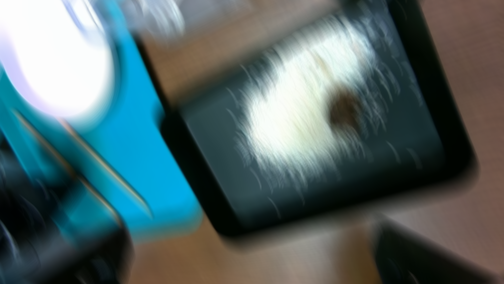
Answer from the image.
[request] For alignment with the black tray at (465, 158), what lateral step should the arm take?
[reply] right: 18.9 cm
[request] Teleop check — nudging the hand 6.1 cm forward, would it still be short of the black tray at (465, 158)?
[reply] yes
